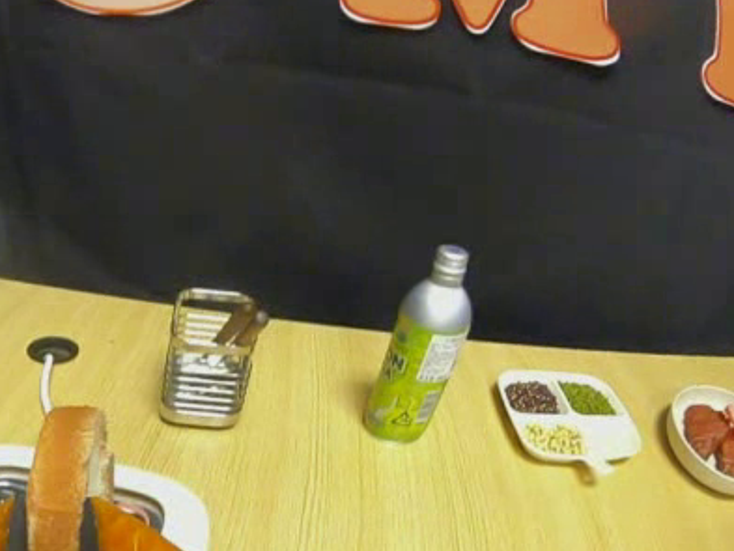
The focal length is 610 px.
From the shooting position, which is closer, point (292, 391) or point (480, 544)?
point (480, 544)

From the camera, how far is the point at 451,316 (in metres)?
0.52

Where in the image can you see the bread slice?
(68,473)

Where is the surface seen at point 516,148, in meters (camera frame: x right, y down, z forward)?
(0.210, -0.176, 0.776)

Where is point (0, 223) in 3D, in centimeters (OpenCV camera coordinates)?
(-58.5, -9.9, 85.7)

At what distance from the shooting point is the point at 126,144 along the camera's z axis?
78.4cm

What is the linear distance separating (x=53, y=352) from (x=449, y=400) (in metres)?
0.44

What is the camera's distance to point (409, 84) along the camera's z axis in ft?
2.43

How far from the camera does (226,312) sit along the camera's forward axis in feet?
1.80

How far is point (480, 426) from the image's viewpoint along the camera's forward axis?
0.64m

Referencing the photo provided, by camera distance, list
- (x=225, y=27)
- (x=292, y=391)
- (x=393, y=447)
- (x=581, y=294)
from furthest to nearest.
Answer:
(x=581, y=294) → (x=225, y=27) → (x=292, y=391) → (x=393, y=447)

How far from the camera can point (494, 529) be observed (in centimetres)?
48.6

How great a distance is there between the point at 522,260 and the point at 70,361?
602mm

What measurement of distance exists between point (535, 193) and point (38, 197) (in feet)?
2.40

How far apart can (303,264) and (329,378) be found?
0.796ft

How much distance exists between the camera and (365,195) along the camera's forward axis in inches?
31.75

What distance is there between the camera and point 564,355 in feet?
2.70

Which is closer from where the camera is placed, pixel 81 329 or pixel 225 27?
pixel 81 329
